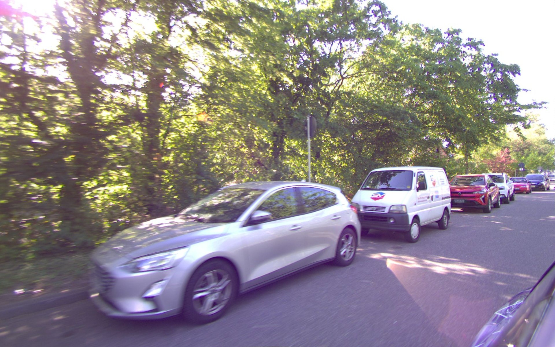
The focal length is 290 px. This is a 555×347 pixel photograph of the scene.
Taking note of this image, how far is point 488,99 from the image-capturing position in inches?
791

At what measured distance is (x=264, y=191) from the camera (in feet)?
12.7

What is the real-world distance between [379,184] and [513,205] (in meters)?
9.87

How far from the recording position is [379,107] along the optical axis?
10.3 m

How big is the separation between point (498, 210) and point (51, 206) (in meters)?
14.9

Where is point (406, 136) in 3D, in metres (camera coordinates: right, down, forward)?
(5.44, -1.32, 11.75)

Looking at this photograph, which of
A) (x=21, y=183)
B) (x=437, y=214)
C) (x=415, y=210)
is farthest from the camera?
(x=437, y=214)

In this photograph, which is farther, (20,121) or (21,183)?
(21,183)

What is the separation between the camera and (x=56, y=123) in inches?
189

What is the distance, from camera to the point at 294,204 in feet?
14.2

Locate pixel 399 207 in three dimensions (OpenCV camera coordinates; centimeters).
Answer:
(284, 81, 647)

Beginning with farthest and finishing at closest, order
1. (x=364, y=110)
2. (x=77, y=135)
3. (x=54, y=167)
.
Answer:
(x=364, y=110) > (x=77, y=135) > (x=54, y=167)

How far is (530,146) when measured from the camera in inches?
2047

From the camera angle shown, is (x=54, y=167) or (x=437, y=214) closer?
(x=54, y=167)

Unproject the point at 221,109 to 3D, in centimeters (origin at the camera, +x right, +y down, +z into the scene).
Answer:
(-118, -134, 655)

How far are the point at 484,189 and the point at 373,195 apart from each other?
24.7ft

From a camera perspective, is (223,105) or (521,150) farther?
(521,150)

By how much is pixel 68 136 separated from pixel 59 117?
0.31 metres

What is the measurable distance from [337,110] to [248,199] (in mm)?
10460

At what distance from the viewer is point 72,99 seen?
4.98m

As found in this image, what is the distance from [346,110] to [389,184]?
542cm

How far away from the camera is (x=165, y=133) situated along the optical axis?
9.33 metres

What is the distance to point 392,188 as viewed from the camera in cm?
695
